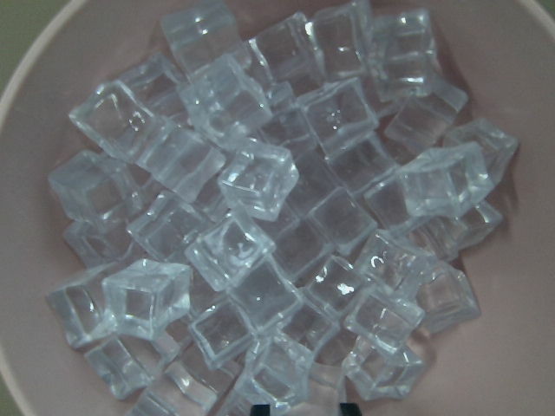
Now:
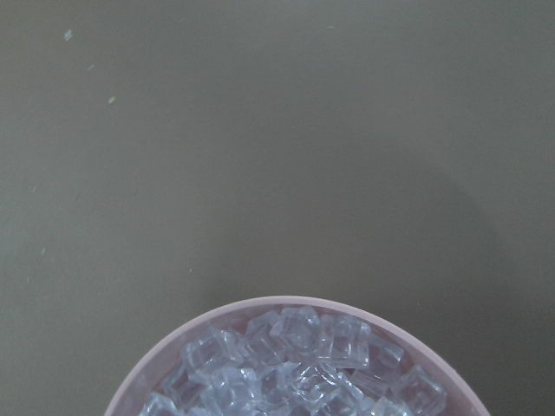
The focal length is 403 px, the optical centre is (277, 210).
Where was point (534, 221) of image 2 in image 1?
out of view
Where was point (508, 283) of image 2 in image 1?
out of view
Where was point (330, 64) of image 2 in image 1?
out of view
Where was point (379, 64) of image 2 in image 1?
out of view
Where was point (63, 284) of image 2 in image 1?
out of view
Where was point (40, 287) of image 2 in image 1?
out of view
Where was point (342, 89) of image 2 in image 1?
out of view
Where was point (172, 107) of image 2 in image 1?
out of view
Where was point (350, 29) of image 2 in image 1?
out of view
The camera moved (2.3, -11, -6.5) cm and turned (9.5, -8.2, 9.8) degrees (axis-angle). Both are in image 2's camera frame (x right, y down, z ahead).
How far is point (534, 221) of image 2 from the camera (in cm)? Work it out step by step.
Match in image 1: out of view, so can't triangulate
Depth by eye ≈ 26.6 cm
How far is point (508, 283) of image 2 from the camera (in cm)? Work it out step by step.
Match in image 1: out of view, so can't triangulate
Depth by eye ≈ 26.5 cm
